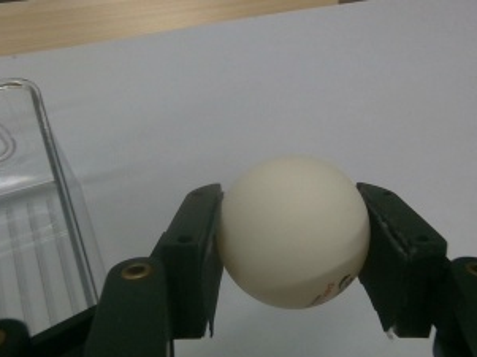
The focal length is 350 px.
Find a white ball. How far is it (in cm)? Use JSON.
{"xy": [293, 229], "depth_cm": 6.9}
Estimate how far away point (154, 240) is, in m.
0.195
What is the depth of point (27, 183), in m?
0.199
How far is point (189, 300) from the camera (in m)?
0.071
